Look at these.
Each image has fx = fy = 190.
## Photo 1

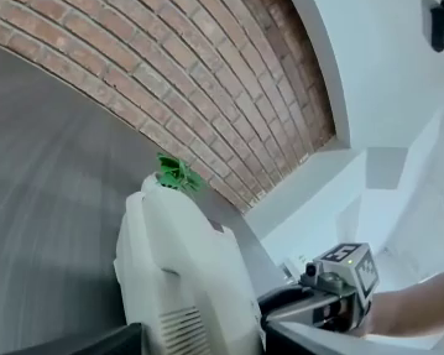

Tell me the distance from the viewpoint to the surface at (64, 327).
about 6.3cm
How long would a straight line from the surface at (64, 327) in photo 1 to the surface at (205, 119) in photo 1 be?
about 68.8cm
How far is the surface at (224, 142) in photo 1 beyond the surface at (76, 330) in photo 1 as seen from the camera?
about 70.3cm
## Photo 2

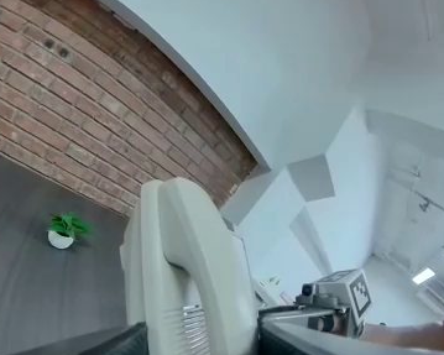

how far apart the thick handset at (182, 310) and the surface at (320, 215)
about 174.6cm
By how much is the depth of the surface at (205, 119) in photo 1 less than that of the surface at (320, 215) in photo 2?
86.8cm
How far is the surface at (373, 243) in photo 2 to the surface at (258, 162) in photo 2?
about 471.4cm
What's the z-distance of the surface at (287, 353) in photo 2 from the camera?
about 4.9cm
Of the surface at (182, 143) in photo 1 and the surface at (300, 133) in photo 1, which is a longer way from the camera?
the surface at (300, 133) in photo 1
